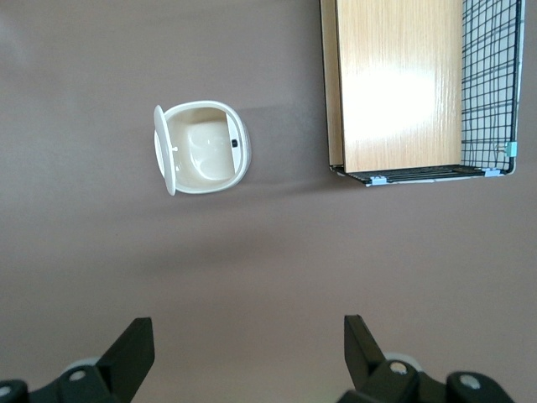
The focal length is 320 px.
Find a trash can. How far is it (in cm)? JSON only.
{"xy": [205, 149], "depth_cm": 59.3}
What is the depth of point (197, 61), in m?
0.570
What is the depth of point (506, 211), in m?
0.595
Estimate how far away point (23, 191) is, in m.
0.621
